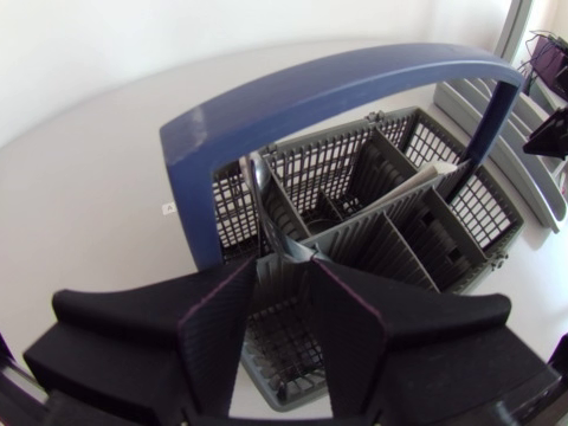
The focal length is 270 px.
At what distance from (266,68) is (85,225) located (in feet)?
1.398

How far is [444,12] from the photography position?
59.0 cm

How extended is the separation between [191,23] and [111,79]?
21.4 centimetres

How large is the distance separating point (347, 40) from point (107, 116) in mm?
594

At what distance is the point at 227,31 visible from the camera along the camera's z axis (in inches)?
18.86

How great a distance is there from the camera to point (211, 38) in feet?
1.566

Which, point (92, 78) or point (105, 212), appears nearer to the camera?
point (105, 212)

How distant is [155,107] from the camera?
1.337ft

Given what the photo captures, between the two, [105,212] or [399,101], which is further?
[399,101]

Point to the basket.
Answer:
[388, 202]

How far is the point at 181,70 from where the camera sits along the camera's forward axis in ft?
1.577

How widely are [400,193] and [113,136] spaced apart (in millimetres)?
427

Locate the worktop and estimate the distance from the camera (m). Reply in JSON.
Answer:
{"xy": [55, 178], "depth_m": 0.319}

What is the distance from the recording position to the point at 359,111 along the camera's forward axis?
15.78 inches

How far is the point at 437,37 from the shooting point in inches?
26.68

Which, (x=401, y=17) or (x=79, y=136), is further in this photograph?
(x=401, y=17)

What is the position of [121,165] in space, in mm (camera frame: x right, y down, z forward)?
(-235, -65, 332)

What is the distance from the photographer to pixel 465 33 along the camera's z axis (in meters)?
0.690

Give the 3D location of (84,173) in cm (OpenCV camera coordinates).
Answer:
(-30.4, -5.4, 32.4)
